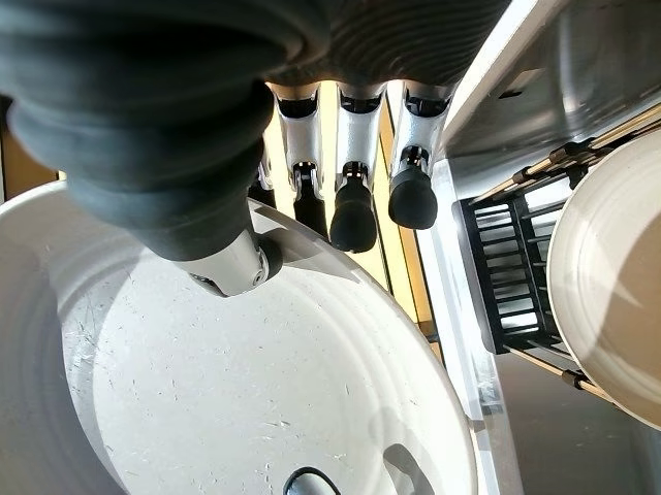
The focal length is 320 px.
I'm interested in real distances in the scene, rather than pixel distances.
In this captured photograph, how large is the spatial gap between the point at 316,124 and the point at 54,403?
186 millimetres

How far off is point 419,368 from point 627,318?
21.8 centimetres

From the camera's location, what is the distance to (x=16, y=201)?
0.14m

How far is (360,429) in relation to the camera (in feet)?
0.54

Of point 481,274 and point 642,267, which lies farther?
point 481,274

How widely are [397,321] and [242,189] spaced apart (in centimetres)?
9.1

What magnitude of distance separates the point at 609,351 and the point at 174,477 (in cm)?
30.4

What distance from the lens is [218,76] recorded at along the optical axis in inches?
1.96

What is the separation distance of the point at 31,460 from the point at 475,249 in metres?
0.49

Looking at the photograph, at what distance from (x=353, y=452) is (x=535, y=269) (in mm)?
382

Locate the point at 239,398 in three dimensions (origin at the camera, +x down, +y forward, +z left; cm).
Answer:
(6.6, 16.0, 3.7)

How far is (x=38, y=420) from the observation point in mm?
160

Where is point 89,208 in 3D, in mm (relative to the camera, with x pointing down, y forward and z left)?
(-10, 61, 41)

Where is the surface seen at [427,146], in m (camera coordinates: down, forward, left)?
(-0.049, 0.136, -0.047)

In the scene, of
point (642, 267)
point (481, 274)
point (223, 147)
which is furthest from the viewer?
point (481, 274)

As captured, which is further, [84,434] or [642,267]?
[642,267]

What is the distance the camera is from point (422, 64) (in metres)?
0.09

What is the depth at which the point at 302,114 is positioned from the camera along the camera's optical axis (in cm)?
13.7

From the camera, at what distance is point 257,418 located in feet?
0.53

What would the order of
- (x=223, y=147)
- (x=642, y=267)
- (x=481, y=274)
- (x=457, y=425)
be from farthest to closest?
(x=481, y=274)
(x=642, y=267)
(x=457, y=425)
(x=223, y=147)

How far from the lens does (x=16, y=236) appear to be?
150mm

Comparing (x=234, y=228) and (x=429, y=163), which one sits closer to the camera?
(x=234, y=228)

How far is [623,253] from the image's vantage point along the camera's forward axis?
24.9 cm
